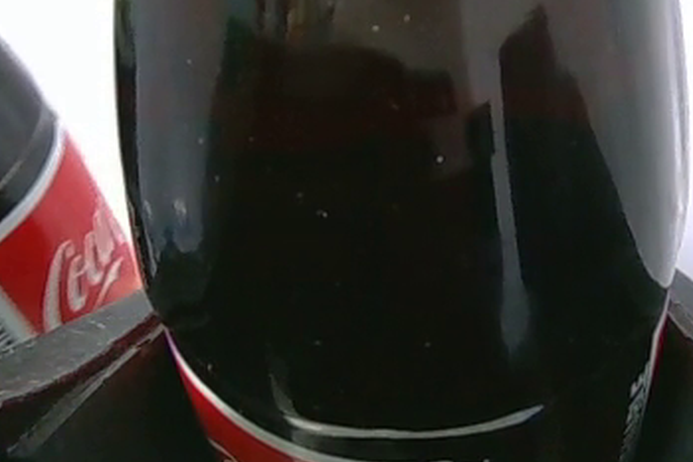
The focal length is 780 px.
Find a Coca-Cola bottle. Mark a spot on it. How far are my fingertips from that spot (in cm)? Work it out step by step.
Where the fingertips would meet: at (432, 247), depth ≈ 14.9 cm
Coca-Cola bottle: at (398, 44), depth ≈ 6.7 cm
Forward = object depth − fingertip depth = 6.7 − 14.9 = -8.2 cm
Right of the fingertips ≈ 0.0 cm
Down from the fingertips ≈ -2.7 cm
Distance = √(forward² + right² + down²) = √((-8.2)² + 0.0² + (-2.7)²) = 8.6 cm
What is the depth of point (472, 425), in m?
0.084
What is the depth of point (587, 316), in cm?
8.5
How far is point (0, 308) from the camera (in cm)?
12.9
